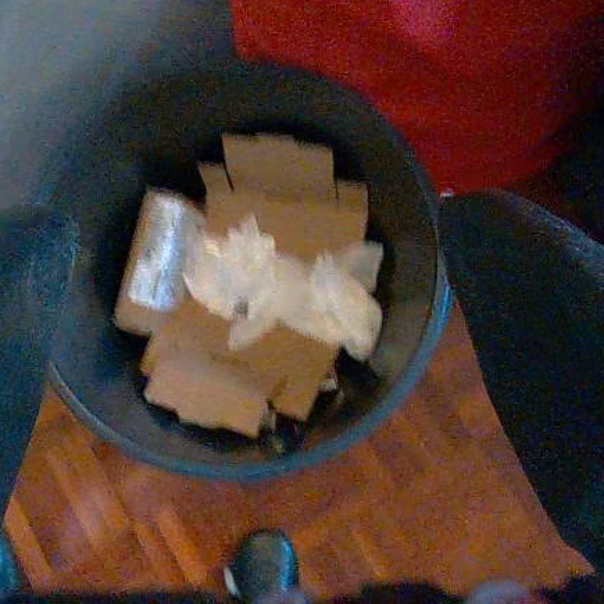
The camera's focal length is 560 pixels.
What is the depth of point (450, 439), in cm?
61.6
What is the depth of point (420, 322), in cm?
39.8
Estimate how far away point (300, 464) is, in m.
0.379
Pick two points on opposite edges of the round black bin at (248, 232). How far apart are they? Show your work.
Real size: about 29.2 cm
Endpoints: (246, 64), (253, 477)
Size in pixels = sqrt((253 - 246)^2 + (477 - 64)^2) = 413 px
